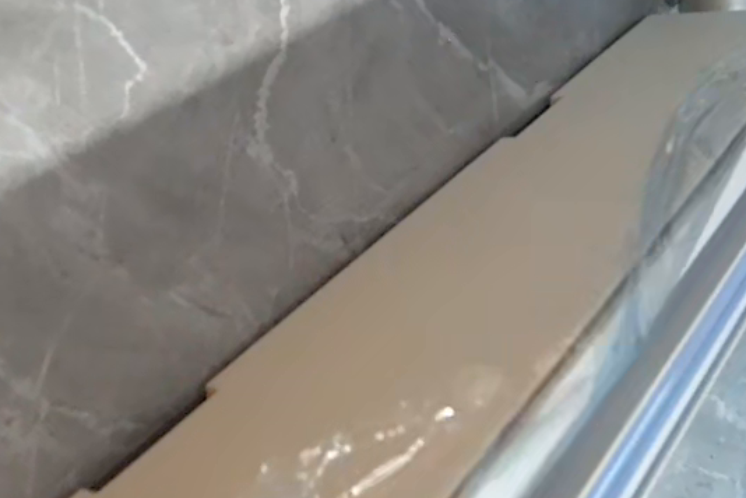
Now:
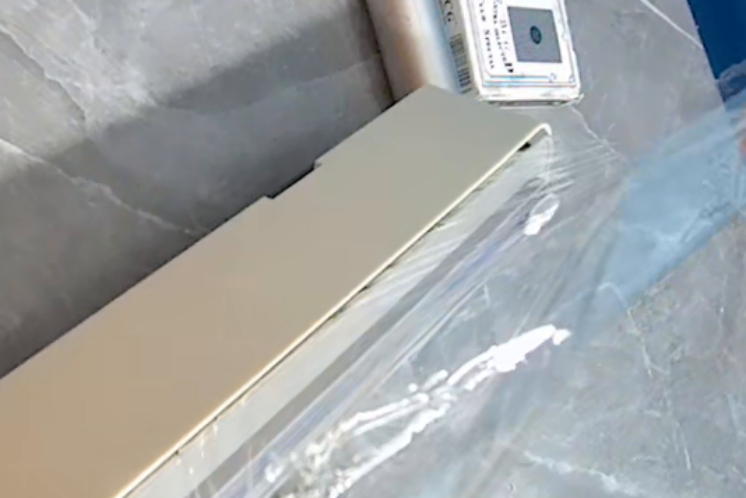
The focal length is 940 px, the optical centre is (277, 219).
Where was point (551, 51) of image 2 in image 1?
out of view
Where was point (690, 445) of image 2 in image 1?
out of view
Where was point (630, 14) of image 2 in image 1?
out of view
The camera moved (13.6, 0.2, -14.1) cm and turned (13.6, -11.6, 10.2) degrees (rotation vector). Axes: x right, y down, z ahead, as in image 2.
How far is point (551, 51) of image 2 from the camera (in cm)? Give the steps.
Same point in image 1: out of view, so can't triangulate
Estimated depth: about 51.6 cm
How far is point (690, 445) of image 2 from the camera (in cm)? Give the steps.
Same point in image 1: out of view, so can't triangulate
Estimated depth: about 56.6 cm
